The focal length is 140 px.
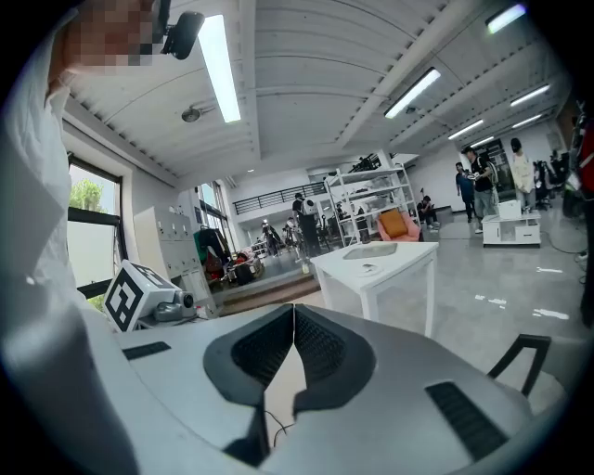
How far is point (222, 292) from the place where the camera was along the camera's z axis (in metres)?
2.522

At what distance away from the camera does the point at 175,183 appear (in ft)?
7.711

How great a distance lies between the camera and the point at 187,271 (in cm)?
178.8

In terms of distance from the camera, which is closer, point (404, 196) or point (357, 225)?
point (357, 225)

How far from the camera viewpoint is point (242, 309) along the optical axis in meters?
2.064

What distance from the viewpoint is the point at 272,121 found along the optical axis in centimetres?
194.1

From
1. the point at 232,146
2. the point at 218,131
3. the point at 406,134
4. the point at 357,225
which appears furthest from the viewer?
the point at 406,134

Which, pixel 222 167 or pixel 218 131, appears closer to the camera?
pixel 218 131

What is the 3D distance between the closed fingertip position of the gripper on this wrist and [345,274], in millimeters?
654

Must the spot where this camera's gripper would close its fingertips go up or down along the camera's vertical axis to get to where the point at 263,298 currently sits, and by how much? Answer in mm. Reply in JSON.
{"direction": "down", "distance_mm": 1062}

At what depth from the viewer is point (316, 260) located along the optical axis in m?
1.193

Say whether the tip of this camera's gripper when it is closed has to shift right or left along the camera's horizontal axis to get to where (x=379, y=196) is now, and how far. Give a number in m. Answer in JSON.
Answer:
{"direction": "right", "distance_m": 1.833}

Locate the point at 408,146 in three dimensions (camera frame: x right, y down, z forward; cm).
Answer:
(374.9, -295.9, 343.7)

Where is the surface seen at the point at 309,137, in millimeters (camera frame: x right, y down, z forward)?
(279, -2071, 2625)

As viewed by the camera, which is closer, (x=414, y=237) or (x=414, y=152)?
(x=414, y=237)

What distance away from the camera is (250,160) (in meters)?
2.582

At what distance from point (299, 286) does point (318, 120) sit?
3.090 m

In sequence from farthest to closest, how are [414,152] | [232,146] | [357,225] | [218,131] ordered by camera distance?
[414,152] > [232,146] > [218,131] > [357,225]

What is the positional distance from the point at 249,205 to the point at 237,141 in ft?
12.407

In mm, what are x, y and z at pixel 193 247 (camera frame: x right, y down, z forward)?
(-1819, 223, 2140)

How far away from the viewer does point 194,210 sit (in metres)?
3.174

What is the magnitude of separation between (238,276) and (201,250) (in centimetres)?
105.8

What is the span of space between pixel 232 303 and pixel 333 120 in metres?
3.931

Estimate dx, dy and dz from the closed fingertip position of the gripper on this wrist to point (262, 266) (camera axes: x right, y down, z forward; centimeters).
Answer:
(-103.2, 92.2, 400.2)

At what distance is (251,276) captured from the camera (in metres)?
2.910

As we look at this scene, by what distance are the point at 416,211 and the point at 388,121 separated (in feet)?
7.211

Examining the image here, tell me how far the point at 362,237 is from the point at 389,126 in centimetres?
335.0
